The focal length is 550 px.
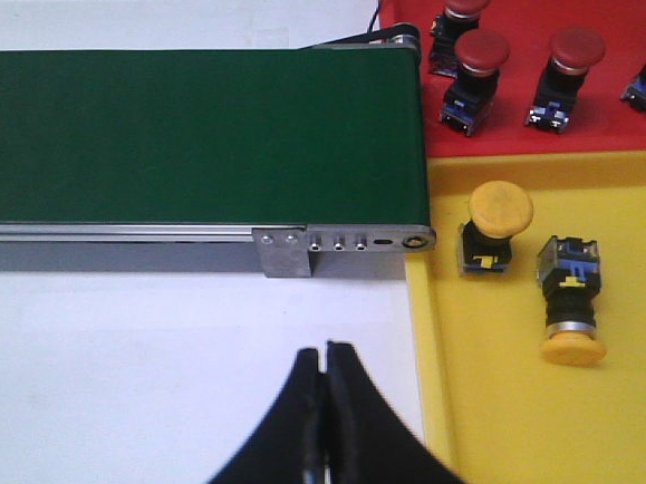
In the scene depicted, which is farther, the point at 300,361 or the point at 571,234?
the point at 571,234

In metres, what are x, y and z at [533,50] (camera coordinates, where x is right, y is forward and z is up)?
(0.187, 0.492, 0.170)

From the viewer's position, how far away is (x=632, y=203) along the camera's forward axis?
41.4cm

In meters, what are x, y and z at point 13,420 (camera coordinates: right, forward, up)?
(-0.201, 0.360, -0.116)

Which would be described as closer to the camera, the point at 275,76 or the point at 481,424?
the point at 481,424

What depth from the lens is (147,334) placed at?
38.5 cm

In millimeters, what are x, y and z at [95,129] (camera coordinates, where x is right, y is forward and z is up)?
(-157, 380, 77)

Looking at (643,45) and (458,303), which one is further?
(643,45)

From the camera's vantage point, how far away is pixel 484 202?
33.3 centimetres

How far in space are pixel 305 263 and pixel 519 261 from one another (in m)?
0.15

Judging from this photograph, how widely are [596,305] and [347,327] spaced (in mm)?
170

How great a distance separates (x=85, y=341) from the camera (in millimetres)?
384

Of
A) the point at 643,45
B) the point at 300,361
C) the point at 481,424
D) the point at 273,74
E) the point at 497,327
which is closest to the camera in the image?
the point at 300,361

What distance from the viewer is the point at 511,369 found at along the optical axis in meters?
0.36

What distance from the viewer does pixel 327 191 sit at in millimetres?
351

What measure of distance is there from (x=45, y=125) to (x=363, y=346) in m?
0.27

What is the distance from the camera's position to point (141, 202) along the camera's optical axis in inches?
13.82

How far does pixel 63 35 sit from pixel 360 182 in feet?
1.19

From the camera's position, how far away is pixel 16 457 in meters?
0.35

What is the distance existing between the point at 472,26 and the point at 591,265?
0.21 metres

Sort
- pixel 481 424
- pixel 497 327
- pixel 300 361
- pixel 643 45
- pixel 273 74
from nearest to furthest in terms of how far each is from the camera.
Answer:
1. pixel 300 361
2. pixel 481 424
3. pixel 497 327
4. pixel 273 74
5. pixel 643 45

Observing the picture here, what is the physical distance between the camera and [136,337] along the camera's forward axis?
38.4cm

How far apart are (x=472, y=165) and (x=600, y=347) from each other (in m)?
0.15
